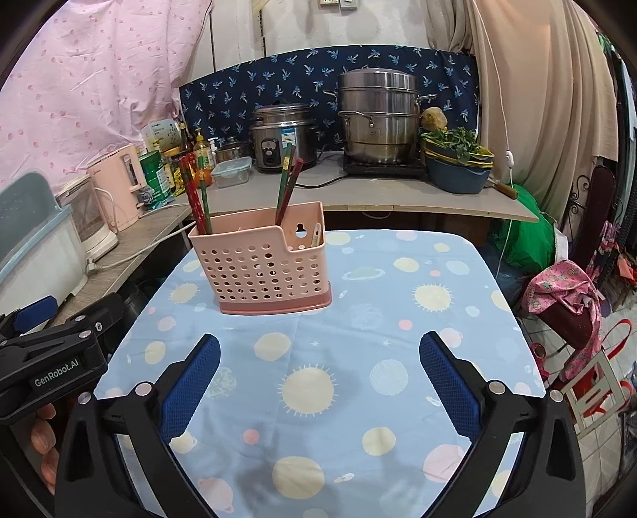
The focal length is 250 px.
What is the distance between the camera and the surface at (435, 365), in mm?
84
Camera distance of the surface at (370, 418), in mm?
230
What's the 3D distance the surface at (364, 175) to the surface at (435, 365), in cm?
79.1
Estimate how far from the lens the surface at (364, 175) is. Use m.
0.785
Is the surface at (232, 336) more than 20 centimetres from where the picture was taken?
yes
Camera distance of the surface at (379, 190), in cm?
66.9
